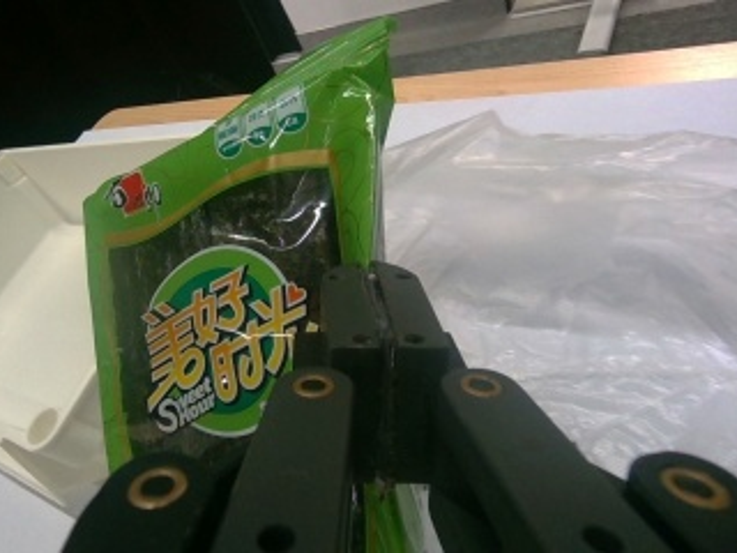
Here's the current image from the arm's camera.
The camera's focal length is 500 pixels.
1. Hey, which is nearer the camera, the green snack packet at pixel (238, 300) or the point at (314, 31)? Answer in JSON.
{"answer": "green snack packet at pixel (238, 300)"}
2. Distance of the point at (86, 100) from the lens? (in millimeters) A rough figure will do. Answer in JSON.
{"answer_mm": 1128}
3. What's the distance from my viewpoint to the point at (26, 302)? (in millimeters) A rough figure will do. Answer in JSON.
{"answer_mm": 396}
4. Need to know how much deeper the point at (657, 26) is than the point at (374, 362). (in millimeters) A rough figure will do. Answer in JSON.
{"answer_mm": 1227}
5. What distance is the point at (708, 395) from the camera at? (in millimeters) A rough figure will do. Answer in JSON.
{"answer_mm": 198}
6. If I'm looking through this camera, how far away is the point at (521, 180)? (in millimeters) A rough figure will do. Answer in JSON.
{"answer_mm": 210}
